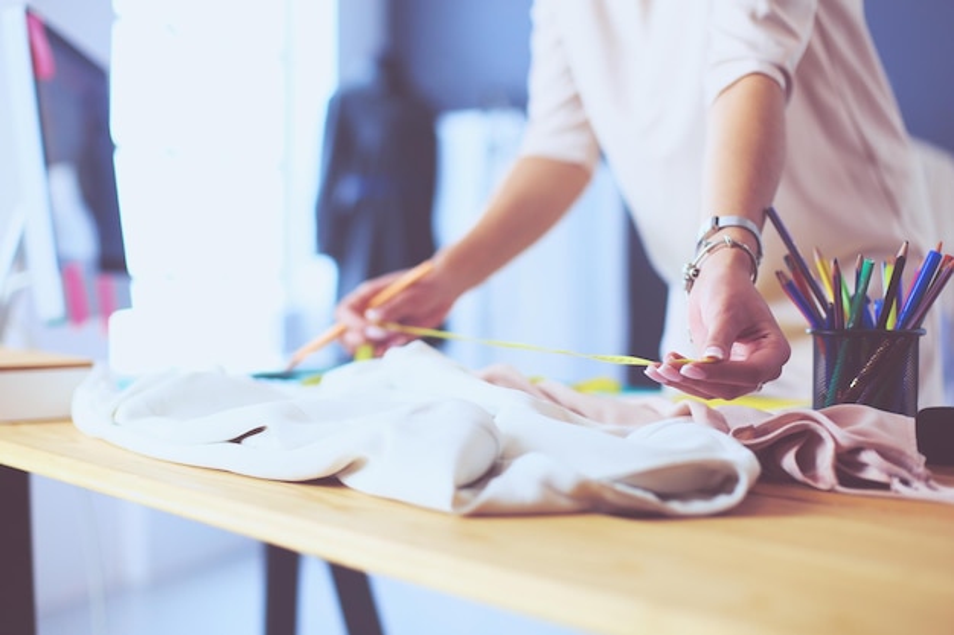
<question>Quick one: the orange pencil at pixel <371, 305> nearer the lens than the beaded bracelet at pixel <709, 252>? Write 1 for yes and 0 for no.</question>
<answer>0</answer>
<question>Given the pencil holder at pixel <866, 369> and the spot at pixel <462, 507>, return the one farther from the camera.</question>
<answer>pencil holder at pixel <866, 369></answer>
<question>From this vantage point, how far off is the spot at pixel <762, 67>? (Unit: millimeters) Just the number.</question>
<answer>1197</answer>
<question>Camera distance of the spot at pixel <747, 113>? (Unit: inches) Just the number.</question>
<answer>46.3</answer>
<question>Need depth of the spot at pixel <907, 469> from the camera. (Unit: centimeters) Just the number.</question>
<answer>94.1</answer>
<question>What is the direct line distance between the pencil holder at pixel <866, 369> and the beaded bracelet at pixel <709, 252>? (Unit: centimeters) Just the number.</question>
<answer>15.2</answer>
